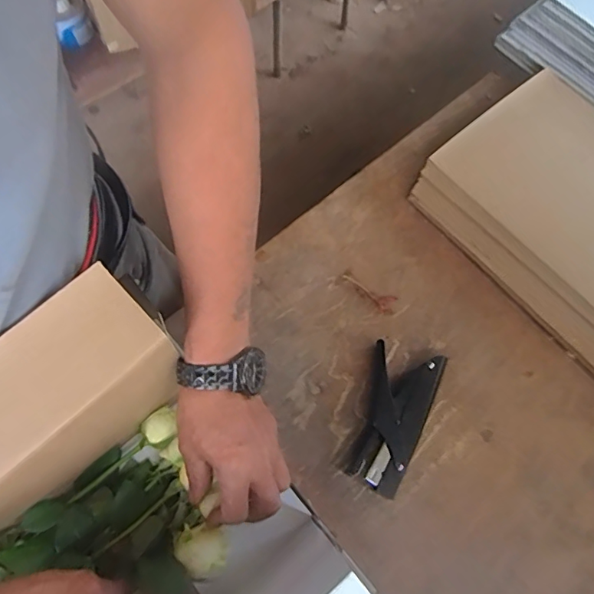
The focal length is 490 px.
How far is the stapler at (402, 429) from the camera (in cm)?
50.7
